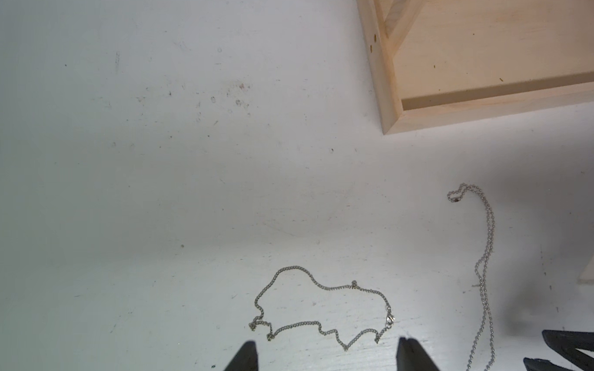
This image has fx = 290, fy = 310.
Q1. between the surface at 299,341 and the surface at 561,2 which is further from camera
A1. The surface at 561,2

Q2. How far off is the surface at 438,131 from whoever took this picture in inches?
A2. 10.4 inches

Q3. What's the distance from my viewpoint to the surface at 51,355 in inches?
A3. 9.6 inches

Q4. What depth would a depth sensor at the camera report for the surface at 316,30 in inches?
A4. 11.1 inches

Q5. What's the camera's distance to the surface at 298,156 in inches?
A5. 10.4 inches

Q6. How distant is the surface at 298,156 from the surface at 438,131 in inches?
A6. 5.3 inches

